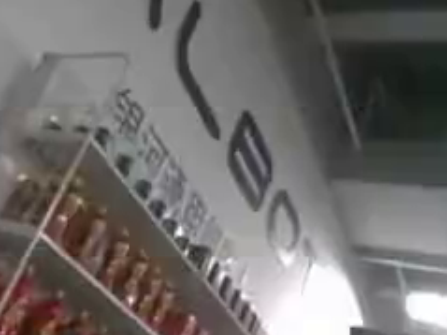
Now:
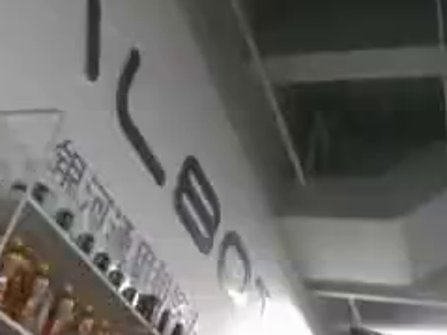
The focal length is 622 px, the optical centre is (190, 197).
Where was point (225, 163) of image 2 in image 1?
[280, 121]
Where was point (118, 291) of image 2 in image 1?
[172, 238]
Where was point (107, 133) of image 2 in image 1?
[166, 83]
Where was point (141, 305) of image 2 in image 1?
[192, 255]
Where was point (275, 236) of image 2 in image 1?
[325, 198]
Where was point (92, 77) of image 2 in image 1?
[154, 26]
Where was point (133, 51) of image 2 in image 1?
[195, 2]
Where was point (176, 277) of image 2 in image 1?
[226, 231]
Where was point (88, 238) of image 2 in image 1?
[146, 185]
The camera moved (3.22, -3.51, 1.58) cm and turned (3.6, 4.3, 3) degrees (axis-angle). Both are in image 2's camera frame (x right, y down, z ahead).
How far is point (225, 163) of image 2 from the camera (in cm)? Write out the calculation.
Match in image 1: (280, 121)
Lens distortion: small
Corrected for the turn = (280, 121) rotated by (-3.6, -4.3, -3) degrees = (229, 158)
Shift in y = 158 - 163 = -5 px, too small to triangulate
Depth ≈ 407.9 cm
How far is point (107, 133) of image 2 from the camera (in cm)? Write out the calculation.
Match in image 1: (166, 83)
Lens distortion: small
Corrected for the turn = (166, 83) rotated by (-3.6, -4.3, -3) degrees = (115, 125)
Shift in x = 115 - 107 = 8 px, too small to triangulate
Depth ≈ 282.9 cm
